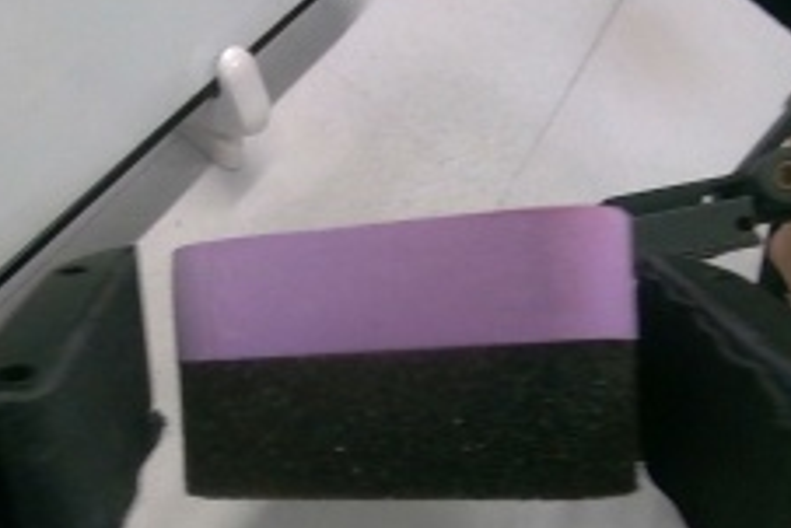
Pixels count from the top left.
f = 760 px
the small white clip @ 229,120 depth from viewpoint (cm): 20
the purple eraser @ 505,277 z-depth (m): 0.09
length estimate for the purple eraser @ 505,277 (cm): 5
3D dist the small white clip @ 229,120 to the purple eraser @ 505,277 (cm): 14
